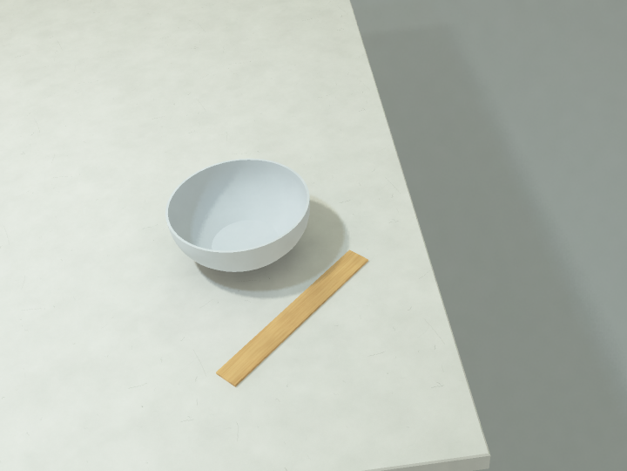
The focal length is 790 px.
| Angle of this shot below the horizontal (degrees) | 42 degrees |
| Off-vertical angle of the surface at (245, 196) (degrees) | 44 degrees |
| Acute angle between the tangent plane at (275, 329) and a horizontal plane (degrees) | 0 degrees |
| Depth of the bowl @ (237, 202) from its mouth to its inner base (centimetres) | 8 centimetres |
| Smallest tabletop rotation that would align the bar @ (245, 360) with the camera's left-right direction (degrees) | 50 degrees |
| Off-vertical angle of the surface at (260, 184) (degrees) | 28 degrees |
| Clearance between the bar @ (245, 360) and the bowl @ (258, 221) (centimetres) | 5 centimetres |
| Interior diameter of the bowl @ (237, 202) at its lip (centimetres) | 19 centimetres |
